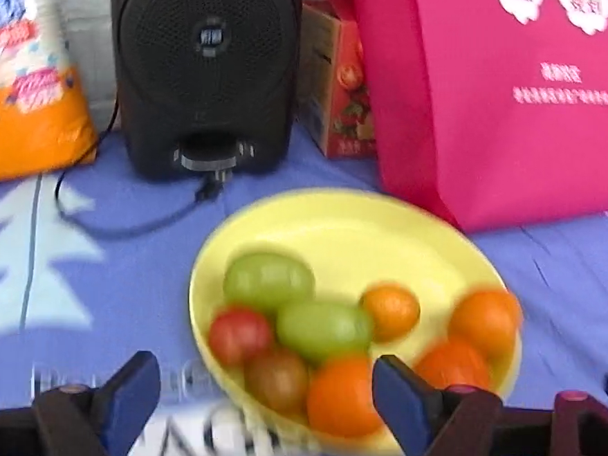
Operator: How far should the jaws open to grab the green fruit? Tell me briefly.
Robot: Close to 1.8 inches.
Operator: How far would I have to move to get from the yellow plate @ (391, 225) to the green fruit @ (267, 277) in a straight line? Tell me briefly.
Robot: Straight line: 4.7 inches.
